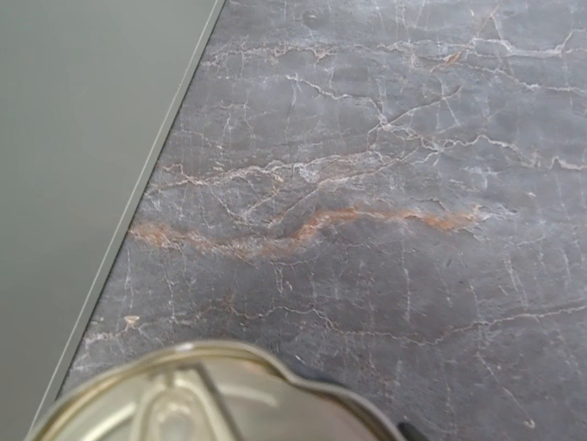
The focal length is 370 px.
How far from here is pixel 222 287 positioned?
16.7 cm

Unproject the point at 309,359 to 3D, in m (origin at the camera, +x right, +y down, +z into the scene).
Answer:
(0.006, 0.056, 0.160)

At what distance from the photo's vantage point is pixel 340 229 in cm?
18.1

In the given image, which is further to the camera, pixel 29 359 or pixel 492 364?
pixel 492 364

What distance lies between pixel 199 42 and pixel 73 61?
0.104m

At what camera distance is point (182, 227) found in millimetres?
176

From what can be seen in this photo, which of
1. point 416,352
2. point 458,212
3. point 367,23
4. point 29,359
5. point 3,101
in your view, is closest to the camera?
point 3,101

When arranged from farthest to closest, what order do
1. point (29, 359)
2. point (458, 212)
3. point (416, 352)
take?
point (458, 212), point (416, 352), point (29, 359)

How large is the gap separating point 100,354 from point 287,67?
169 millimetres

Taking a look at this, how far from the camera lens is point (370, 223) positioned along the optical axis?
18.4 cm

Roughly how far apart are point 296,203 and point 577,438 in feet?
0.464

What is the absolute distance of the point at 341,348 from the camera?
0.163m

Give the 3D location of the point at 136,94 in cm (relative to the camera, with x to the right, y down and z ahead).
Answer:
(-6.8, -5.0, 15.2)

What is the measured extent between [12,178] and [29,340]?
5.9 centimetres

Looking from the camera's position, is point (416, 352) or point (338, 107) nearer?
point (416, 352)

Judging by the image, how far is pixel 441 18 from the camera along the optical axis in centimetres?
22.9

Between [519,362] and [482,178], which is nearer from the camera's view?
[519,362]

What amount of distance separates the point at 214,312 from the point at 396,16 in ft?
0.609

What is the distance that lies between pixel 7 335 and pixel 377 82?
201 mm

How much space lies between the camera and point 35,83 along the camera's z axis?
0.320 feet

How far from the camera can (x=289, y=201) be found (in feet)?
0.605

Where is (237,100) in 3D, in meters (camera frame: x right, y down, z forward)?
(-0.032, -0.061, 0.202)

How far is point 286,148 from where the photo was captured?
194 mm
